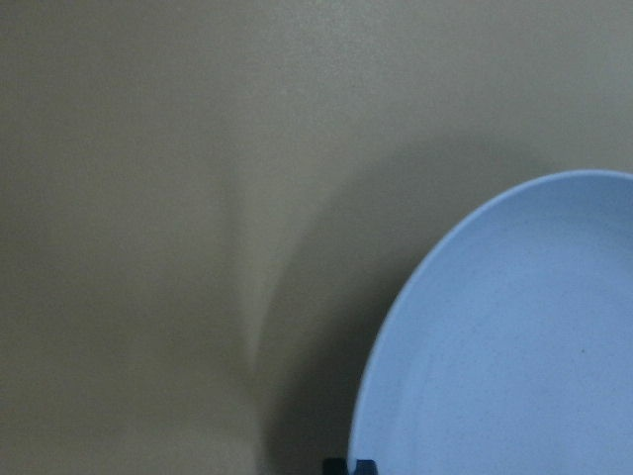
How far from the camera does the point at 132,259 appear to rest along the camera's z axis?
0.16m

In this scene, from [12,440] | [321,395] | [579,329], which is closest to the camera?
[12,440]

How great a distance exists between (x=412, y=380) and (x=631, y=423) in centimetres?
12.0

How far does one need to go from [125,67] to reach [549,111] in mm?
203

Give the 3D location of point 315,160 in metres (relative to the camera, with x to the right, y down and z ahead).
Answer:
(-0.001, -0.033, 0.188)

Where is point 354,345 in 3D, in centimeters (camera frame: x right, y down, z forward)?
(1.6, 4.4, 19.0)

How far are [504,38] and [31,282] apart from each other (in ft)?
0.77

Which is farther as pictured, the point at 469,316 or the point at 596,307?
the point at 596,307

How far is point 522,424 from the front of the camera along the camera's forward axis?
0.20m

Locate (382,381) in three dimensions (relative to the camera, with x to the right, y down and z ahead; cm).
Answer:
(2.4, 5.2, 16.8)

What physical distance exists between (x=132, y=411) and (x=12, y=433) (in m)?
0.04

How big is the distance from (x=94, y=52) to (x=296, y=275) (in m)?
0.11

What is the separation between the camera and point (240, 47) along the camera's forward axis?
7.08 inches

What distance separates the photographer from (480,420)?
19.1 centimetres

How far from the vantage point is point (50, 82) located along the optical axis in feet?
0.51

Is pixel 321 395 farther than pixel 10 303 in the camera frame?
Yes

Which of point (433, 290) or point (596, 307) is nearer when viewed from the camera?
point (433, 290)

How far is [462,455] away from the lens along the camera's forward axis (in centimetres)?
18.6

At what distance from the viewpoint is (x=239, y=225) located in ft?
0.58

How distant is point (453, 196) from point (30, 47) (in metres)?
0.18

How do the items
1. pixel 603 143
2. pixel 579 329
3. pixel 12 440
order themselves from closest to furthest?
pixel 12 440 → pixel 579 329 → pixel 603 143

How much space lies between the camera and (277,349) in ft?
0.58

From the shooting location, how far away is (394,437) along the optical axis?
0.570ft
